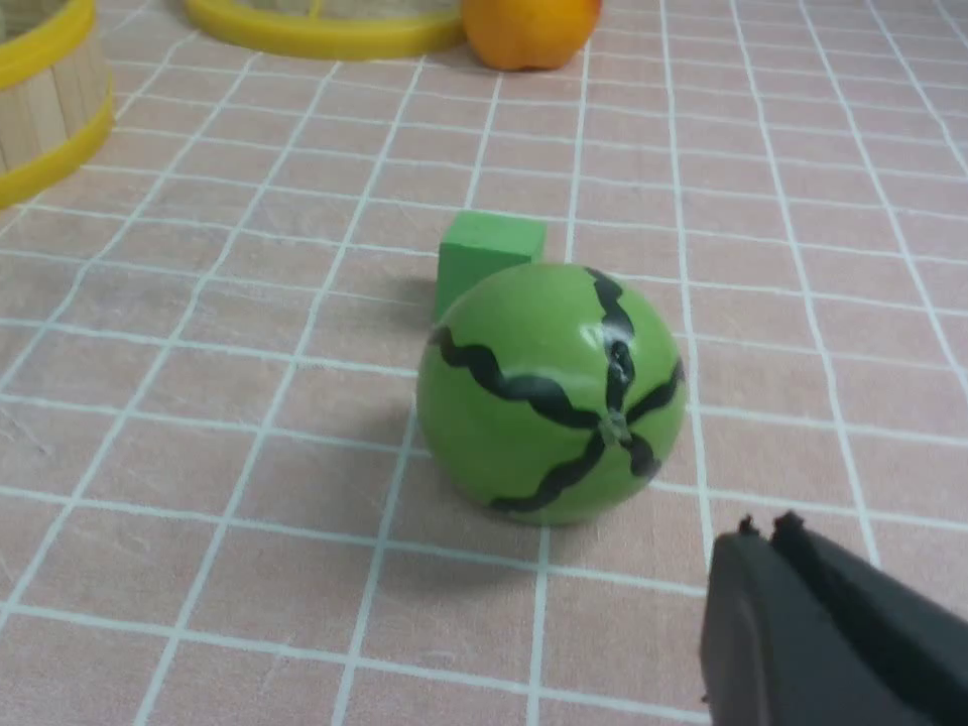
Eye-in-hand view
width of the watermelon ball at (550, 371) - 7.5 cm
